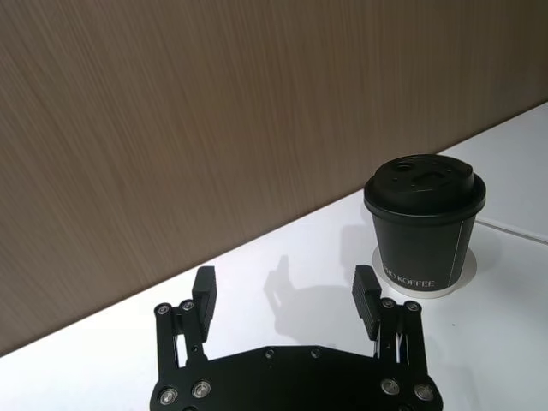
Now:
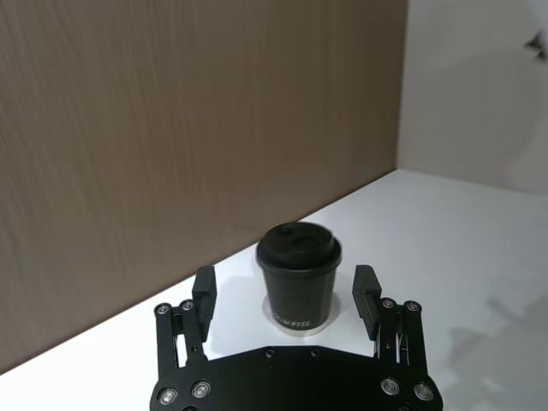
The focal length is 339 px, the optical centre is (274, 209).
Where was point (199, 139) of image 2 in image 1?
[299, 61]
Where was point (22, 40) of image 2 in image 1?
out of view
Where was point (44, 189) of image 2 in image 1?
[139, 127]
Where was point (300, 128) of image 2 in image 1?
[430, 38]
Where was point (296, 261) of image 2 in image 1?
[417, 204]
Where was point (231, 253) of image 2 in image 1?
[340, 197]
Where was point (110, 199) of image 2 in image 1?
[205, 137]
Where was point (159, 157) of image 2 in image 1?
[254, 86]
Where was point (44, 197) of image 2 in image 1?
[140, 135]
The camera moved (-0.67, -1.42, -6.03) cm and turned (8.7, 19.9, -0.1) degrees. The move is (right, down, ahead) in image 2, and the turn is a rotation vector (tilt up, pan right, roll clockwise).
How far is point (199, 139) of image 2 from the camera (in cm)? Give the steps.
Match in image 1: (299, 61)
Lens distortion: small
Corrected for the turn = (299, 61) rotated by (-8.7, -19.9, 0.1) degrees = (181, 115)
Parallax in y = 115 − 139 = -24 px
Pixels from centre = 115 − 209 = -94 px
Depth = (focal length × move down − pixels from centre × move ahead) / parallax = (339 × (-1.42) − (-94) × (-6.03)) / (-24) = (-481.38 − 566.82) / (-24) = -1048.2 / (-24) = 43.7 cm
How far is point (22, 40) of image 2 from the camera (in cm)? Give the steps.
Match in image 1: out of view, so can't triangulate
Depth ≈ 28.4 cm
